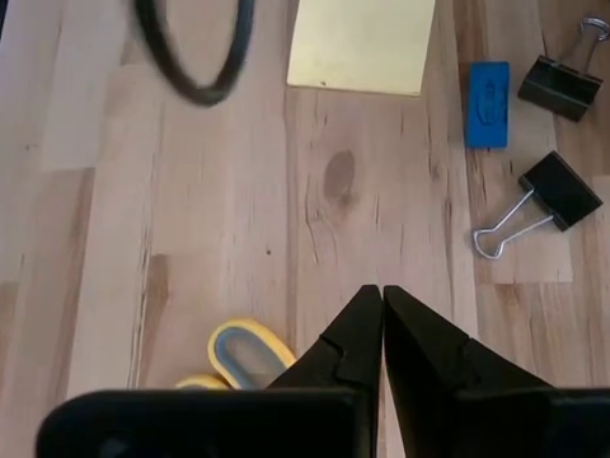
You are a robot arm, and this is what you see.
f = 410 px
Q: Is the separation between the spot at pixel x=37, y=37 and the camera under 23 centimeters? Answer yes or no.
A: No.
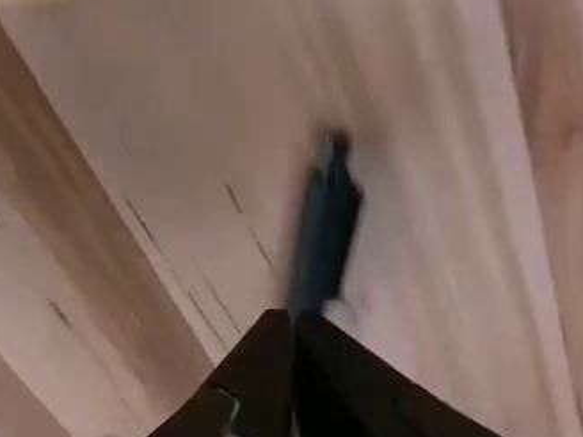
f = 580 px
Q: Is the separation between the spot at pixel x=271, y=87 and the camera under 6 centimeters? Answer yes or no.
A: No.
